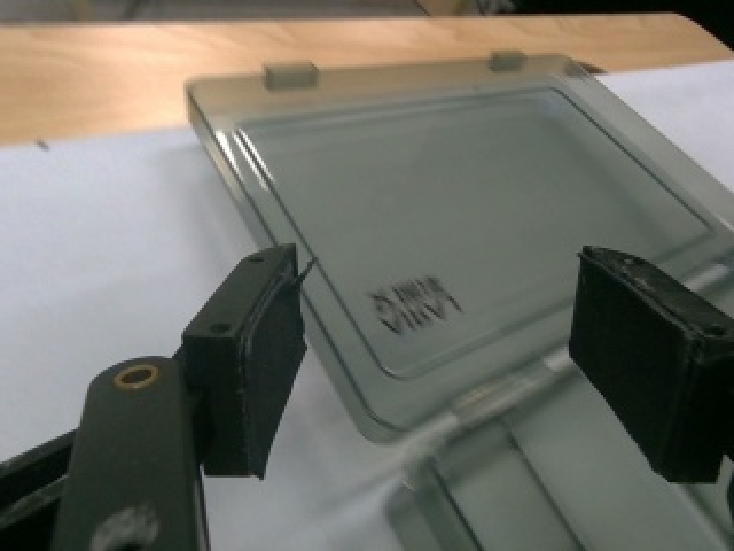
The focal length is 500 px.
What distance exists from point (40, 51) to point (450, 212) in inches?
7.68

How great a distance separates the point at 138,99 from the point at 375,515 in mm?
198

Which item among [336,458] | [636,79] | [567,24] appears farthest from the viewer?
[567,24]

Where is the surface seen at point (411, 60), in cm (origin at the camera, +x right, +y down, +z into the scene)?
(2.8, -13.3, 30.5)

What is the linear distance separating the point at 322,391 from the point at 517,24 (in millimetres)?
349

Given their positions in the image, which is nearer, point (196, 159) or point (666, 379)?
point (666, 379)

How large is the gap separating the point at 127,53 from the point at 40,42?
35 mm

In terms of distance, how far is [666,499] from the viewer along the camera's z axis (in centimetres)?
14.9

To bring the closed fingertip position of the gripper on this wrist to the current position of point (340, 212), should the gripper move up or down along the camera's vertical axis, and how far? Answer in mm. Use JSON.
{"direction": "up", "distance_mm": 30}

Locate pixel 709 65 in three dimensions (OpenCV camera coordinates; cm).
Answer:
(27.1, -16.6, 37.8)

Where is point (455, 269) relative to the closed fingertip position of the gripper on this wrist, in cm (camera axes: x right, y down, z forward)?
(1.8, -0.8, 7.0)

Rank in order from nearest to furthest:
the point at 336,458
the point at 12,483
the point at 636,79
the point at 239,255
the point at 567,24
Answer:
1. the point at 12,483
2. the point at 336,458
3. the point at 239,255
4. the point at 636,79
5. the point at 567,24

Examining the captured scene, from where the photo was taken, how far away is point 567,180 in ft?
0.772

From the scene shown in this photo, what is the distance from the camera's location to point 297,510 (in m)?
0.126

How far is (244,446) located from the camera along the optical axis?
0.234ft

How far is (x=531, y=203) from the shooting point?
21.7 cm

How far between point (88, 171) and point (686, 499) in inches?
8.66

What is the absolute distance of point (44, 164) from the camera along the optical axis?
0.166m

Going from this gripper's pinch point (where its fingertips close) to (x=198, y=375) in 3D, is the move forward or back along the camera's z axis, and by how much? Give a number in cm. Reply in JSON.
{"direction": "back", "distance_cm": 4.1}

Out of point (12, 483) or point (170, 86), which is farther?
point (170, 86)

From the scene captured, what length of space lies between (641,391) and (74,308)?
0.141 meters

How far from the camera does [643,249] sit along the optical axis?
0.717ft

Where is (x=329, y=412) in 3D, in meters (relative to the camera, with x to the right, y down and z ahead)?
(-0.011, 0.039, 0.143)

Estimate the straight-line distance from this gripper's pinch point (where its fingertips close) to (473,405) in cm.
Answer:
5.3

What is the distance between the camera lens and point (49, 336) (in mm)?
136

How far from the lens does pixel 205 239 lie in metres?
0.166

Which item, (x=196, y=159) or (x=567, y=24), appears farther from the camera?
(x=567, y=24)
